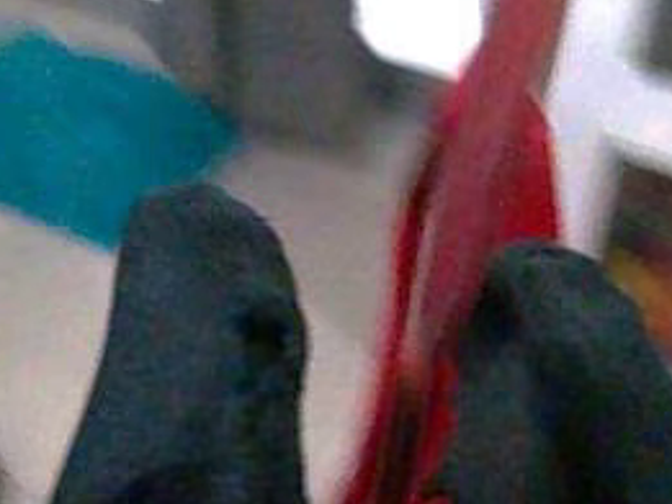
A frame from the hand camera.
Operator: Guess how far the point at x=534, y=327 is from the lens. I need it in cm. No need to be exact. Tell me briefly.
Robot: Around 8 cm.
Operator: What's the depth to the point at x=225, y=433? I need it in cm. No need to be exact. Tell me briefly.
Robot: About 7 cm.
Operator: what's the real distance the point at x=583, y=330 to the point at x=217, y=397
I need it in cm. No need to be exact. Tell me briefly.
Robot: Estimated: 3 cm.
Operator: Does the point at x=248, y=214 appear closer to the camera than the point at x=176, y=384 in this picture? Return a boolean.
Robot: False
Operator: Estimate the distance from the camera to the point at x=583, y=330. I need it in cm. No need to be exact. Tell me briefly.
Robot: Estimated at 8 cm.
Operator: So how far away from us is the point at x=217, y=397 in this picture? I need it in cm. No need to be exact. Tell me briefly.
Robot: Maybe 7 cm.
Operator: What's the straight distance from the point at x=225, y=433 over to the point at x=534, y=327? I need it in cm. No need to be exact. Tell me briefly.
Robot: Looks like 3 cm.
